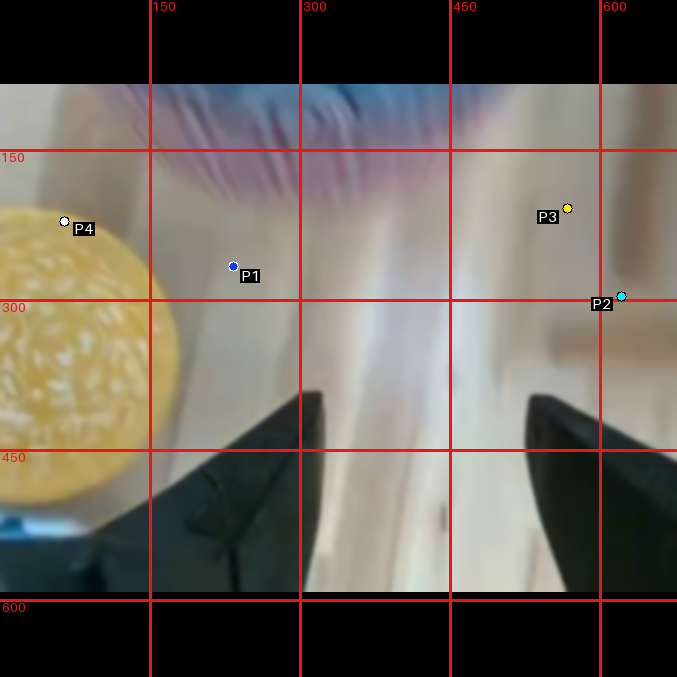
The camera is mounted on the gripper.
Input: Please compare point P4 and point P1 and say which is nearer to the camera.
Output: Point P4
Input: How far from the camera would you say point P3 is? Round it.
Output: 35 cm
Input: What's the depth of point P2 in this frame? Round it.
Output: 36 cm
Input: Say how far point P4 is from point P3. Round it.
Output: 27 cm
